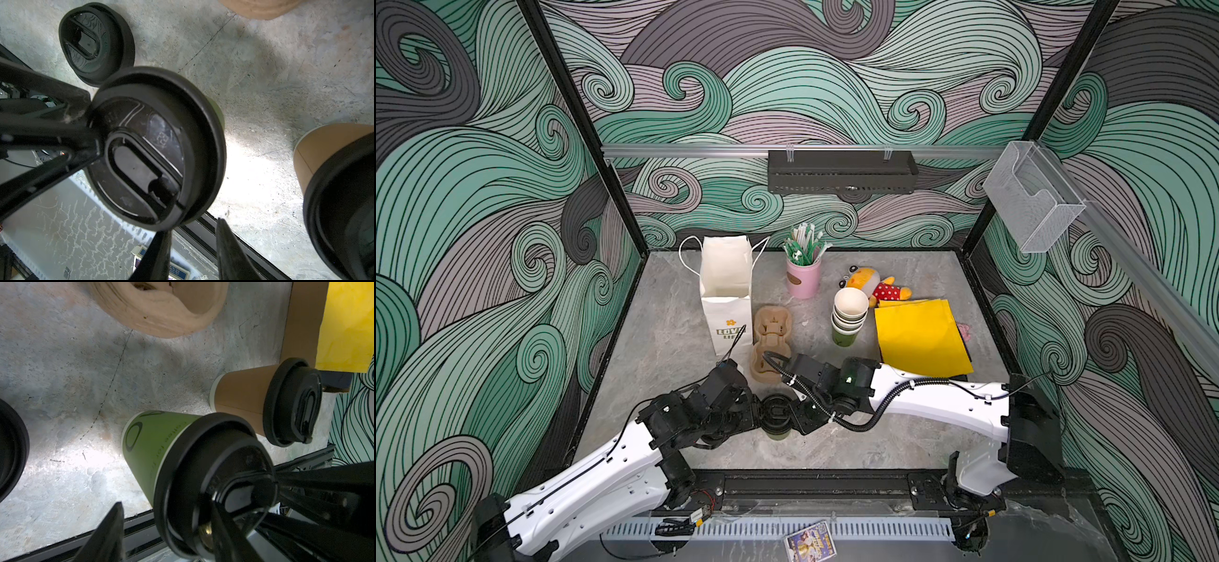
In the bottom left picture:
The brown cup located at (241, 395) — how far ahead of the fingertips along the approach axis? Give it in inches. A rough figure will do. Digits only.
5
If I'm looking through this camera, how far away is the green cup located at (155, 447)? Give it in inches. A rough figure will do. Digits only.
4
Relative to the hand, does the brown cup located at (241, 395) fall on the left or right?
right
Can you confirm the jaws are lined up with the green cup located at (155, 447) to within 1.2 in?
yes
End effector frame, image vertical: up or down toward the brown cup located at (241, 395)?
up
